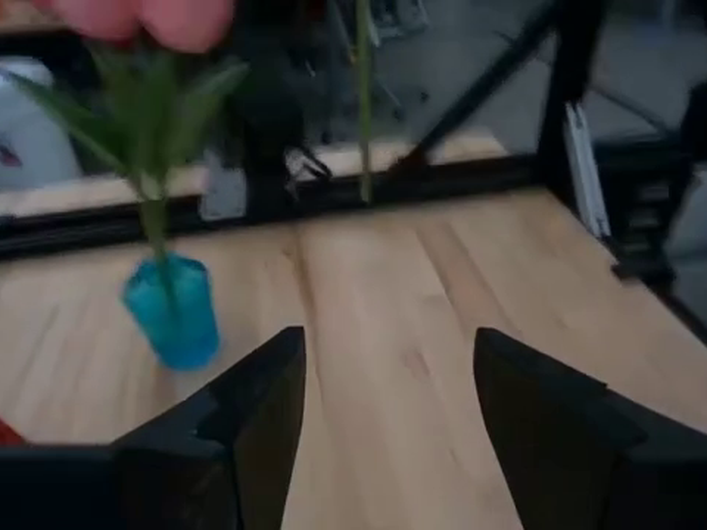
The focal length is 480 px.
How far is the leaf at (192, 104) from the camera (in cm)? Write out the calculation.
Actual span ≈ 2.0 cm
Opposite edges: (181, 98), (214, 117)
Span in pixels = √((214 − 181)² + (117 − 98)²) = 38 px
Distance = focal length × actual span ÷ span in pixels = 480 × 2.0 ÷ 38 = 25.3 cm
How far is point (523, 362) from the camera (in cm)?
8.6
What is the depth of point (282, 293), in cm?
48.7
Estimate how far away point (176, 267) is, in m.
0.39
